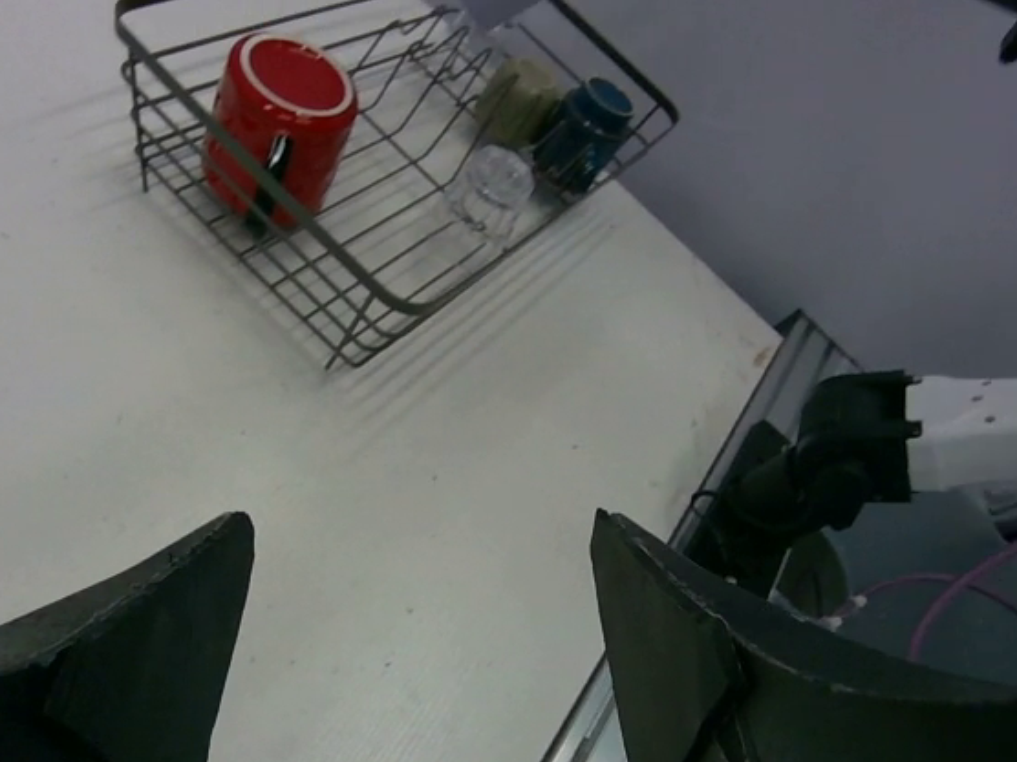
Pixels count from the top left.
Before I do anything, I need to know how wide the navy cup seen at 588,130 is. 2.7 in.
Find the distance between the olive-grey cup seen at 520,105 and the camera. 24.2 in.
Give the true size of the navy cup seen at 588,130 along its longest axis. 3.7 in.
